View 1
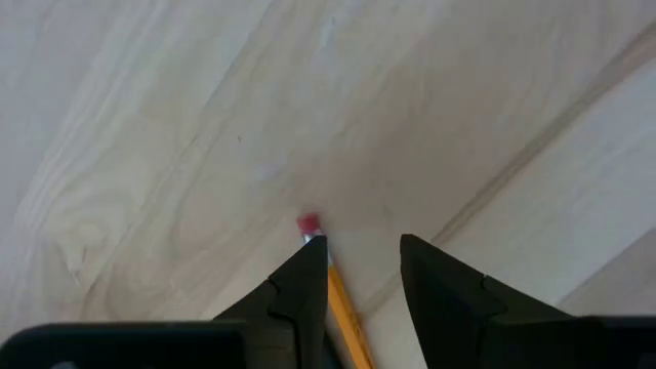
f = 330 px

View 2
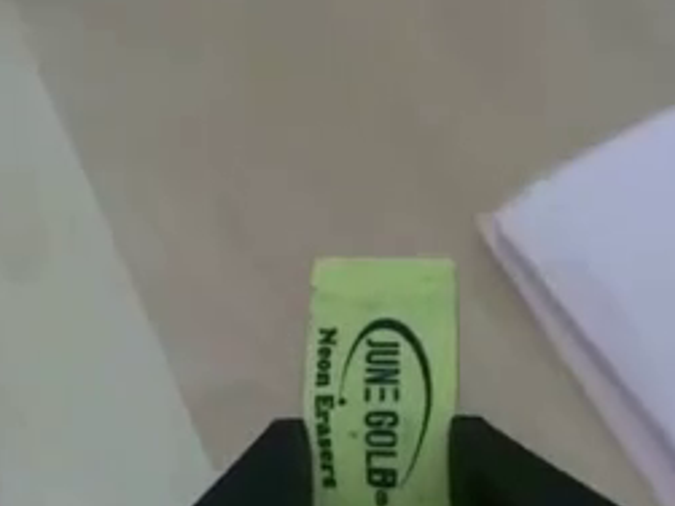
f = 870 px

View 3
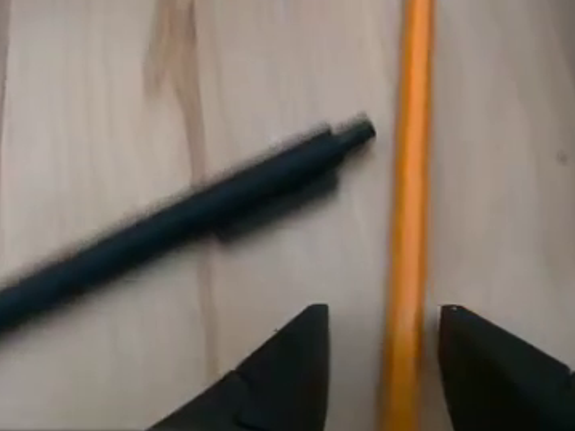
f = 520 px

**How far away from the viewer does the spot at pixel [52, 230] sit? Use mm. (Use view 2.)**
Approx. 194 mm

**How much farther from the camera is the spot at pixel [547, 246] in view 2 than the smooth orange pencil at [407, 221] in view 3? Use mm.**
64 mm

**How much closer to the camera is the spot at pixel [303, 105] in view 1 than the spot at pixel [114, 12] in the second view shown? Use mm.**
122 mm

